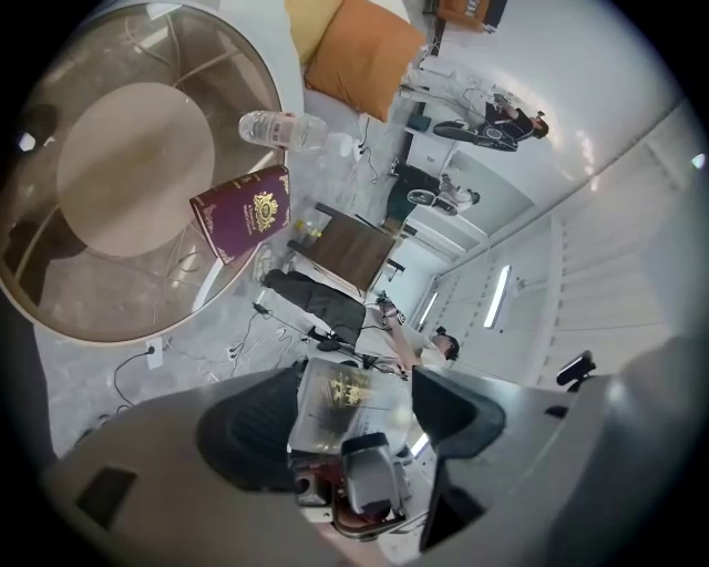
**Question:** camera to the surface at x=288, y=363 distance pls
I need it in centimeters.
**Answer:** 333.0 centimeters

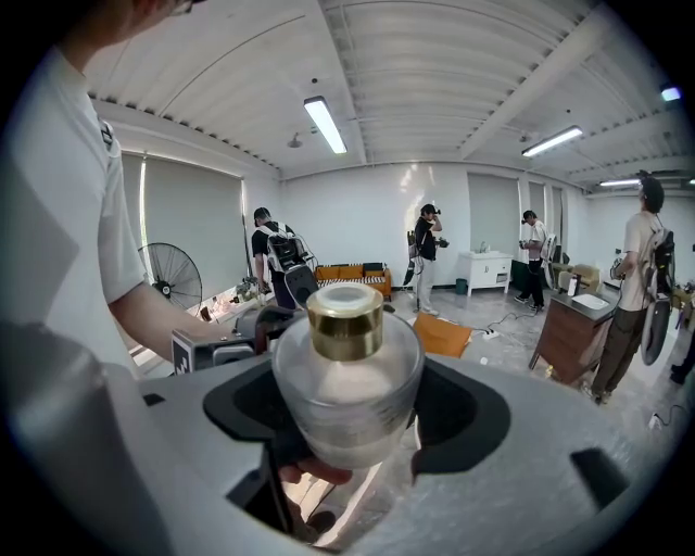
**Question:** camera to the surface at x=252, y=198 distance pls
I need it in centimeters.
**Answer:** 272.2 centimeters

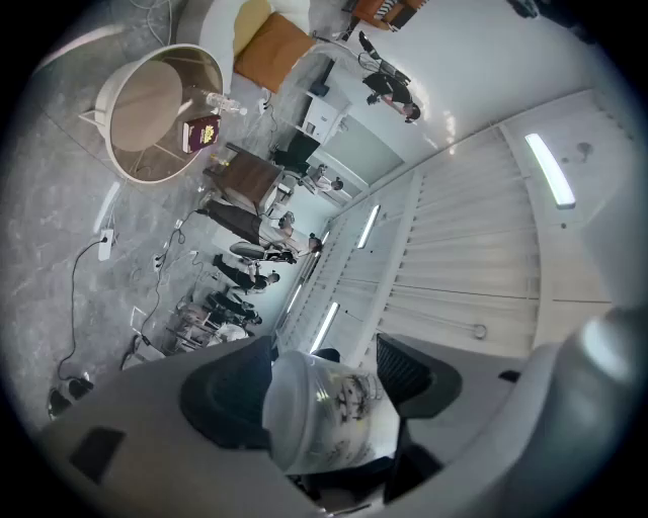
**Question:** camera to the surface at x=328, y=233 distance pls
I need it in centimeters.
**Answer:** 624.1 centimeters

